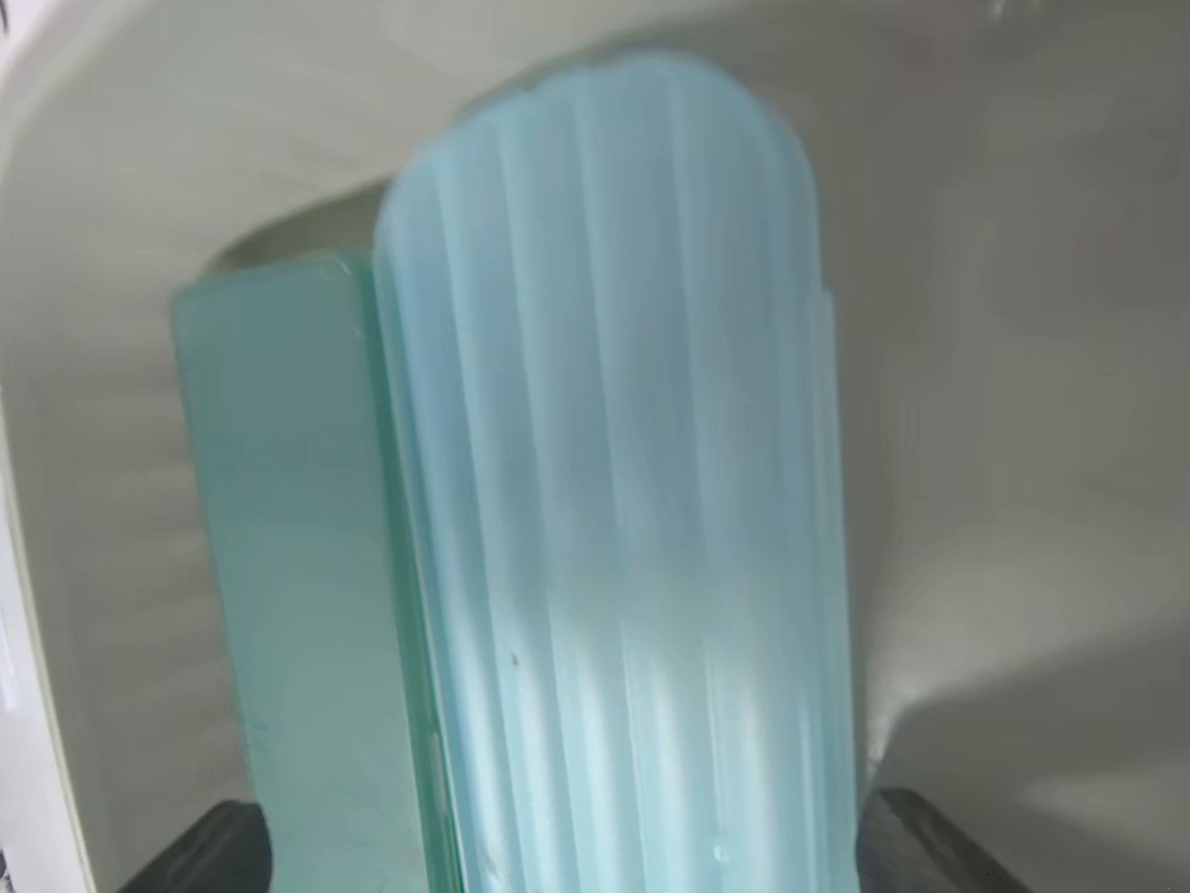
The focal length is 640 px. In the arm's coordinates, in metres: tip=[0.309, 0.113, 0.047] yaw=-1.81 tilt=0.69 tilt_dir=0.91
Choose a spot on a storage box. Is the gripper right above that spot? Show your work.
Storage box: at (151, 101)
Spot straight below the gripper: (572, 781)
Error right in the picture ≈ -0.063 m
Error up in the picture ≈ 0.097 m
Picture right, in the arm's axes = (cos(yaw), sin(yaw)) = (cos(-1.81), sin(-1.81)) = (-0.237, -0.972)
Picture up, in the arm's axes = (-sin(yaw), cos(yaw)) = (0.972, -0.237)
Move = error right · picture right + error up · picture up = -0.063 · (-0.237, -0.972) + 0.097 · (0.972, -0.237) = (0.109, 0.038) m
Target = tip + move = (0.309, 0.113) + (0.109, 0.038) = (0.418, 0.151) m
Length of the move = √(0.109² + 0.038²) = 0.115 m
Lined up (within 0.02 m)? 0.115 ≥ 0.02, so no
